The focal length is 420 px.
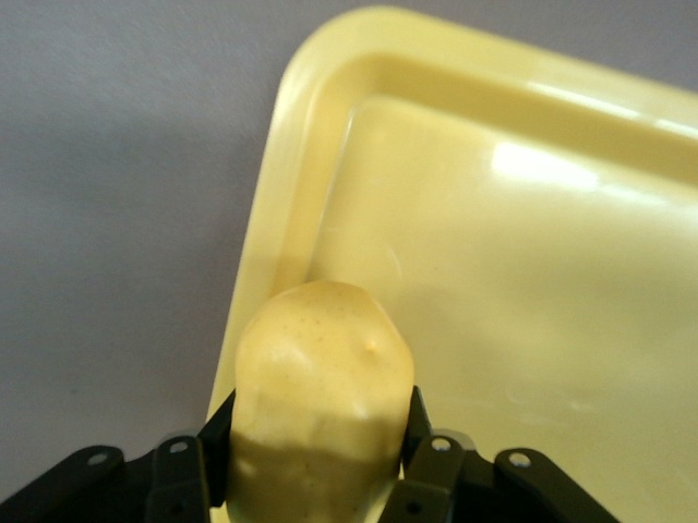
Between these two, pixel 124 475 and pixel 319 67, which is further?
pixel 319 67

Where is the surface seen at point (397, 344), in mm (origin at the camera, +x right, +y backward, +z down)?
(15, -139, 26)

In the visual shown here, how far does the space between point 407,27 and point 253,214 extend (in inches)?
3.67

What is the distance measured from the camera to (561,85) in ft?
0.522

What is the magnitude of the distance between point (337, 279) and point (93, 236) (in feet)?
0.404

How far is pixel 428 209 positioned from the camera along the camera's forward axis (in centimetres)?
18.7

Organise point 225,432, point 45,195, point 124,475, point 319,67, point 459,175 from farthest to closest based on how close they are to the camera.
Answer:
point 45,195 → point 459,175 → point 319,67 → point 225,432 → point 124,475

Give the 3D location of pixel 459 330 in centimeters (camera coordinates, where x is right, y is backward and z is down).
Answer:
(5.0, -19.9, 3.0)

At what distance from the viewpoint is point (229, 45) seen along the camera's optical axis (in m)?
0.180

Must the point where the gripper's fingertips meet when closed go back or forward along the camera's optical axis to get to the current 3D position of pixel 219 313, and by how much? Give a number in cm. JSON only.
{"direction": "forward", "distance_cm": 4.6}

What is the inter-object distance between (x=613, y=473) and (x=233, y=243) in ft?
0.709

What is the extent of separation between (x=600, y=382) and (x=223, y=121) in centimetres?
21.2

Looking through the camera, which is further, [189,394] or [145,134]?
[189,394]

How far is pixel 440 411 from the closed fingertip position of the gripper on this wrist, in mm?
70

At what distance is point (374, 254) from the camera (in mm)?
194

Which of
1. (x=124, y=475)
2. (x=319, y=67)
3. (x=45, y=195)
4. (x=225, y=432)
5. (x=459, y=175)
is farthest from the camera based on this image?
(x=45, y=195)

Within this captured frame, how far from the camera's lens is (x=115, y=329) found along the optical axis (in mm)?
217

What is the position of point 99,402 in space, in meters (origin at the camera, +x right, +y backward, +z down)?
(-0.138, -0.228, 0.074)

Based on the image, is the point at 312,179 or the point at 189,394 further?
the point at 189,394

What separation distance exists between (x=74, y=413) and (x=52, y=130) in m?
0.150

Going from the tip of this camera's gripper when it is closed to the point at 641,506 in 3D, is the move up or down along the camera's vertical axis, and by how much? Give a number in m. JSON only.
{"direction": "down", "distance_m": 0.056}

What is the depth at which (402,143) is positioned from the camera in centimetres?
18.2

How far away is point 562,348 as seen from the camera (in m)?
0.196

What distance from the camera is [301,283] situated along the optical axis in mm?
198

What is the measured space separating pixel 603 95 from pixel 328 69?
0.106 m

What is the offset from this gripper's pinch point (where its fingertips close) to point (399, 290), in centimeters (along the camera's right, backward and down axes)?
(3.2, -3.3, -5.1)

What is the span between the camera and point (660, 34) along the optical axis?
16.3 centimetres
